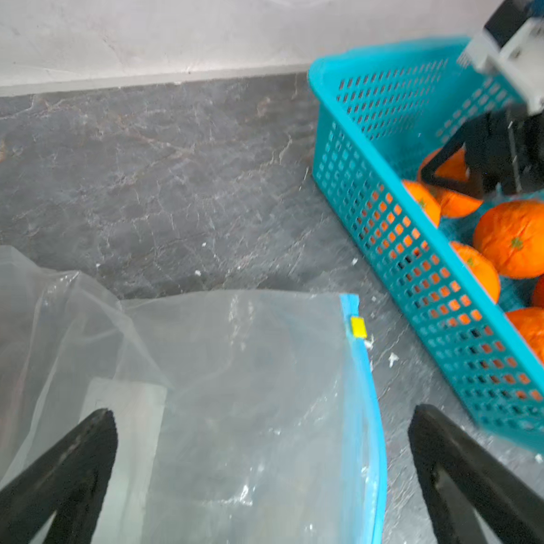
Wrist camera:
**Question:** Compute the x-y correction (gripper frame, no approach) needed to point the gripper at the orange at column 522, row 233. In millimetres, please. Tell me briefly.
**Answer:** Move the gripper 236 millimetres right and 28 millimetres down.

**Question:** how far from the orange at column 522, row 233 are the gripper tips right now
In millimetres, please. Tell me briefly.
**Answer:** roughly 311 millimetres

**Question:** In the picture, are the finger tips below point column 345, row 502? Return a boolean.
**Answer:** False.

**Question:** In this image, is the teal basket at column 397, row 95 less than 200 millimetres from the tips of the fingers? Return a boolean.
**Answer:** false

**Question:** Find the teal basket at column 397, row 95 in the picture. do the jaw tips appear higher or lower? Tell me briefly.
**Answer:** In the picture, the jaw tips appear lower than the teal basket at column 397, row 95.

